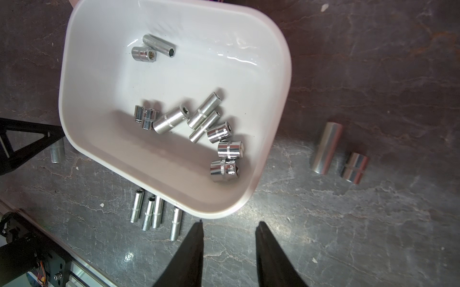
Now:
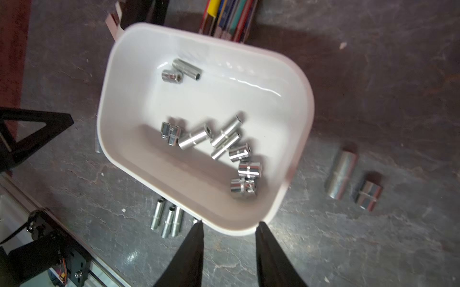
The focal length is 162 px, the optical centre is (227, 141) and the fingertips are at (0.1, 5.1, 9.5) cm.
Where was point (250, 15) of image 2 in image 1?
out of view
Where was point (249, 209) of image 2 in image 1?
[230, 191]
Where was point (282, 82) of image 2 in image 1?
[259, 48]
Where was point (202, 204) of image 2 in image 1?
[183, 192]
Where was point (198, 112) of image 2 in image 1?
[176, 93]
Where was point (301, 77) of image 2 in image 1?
[278, 35]
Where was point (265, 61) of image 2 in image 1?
[239, 20]
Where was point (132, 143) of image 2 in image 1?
[105, 131]
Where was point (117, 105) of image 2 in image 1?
[83, 89]
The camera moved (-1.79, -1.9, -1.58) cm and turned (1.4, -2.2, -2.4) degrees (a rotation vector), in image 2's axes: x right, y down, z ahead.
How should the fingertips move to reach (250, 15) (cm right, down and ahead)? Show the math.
Same point in image 1: out of view, so can't triangulate
Depth by eye ≈ 18.6 cm
Right of the camera ≈ 2.7 cm
Down from the camera ≈ -13.6 cm
Offset = (right, down, depth) - fingertips = (2.7, -13.6, 18.6) - (0.1, 5.1, 9.5) = (2.6, -18.7, 9.1) cm
Between the fingers? no
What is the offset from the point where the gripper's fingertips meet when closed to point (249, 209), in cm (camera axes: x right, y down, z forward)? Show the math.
Same point in image 1: (230, 191)
Lens distortion: small
With the camera's turn undone = (230, 191) rotated by (-1.4, 2.2, 2.4) degrees = (234, 196)
Disparity in x = 234 - 249 = -15 px
Pixels from centre = 234 - 227 = 7 px
Depth = (focal length * move right - pixels from centre * move ahead) / disparity = (162 * (-1.79) - 7 * (-1.58)) / (-15) = (-289.98 - (-11.06)) / (-15) = -278.92 / (-15) = 18.6 cm
Right of the camera ≈ 2.5 cm
Down from the camera ≈ 7.3 cm
Offset = (right, down, depth) - fingertips = (2.5, 7.3, 18.6) - (0.1, 5.1, 9.5) = (2.4, 2.2, 9.1) cm
Between the fingers? no
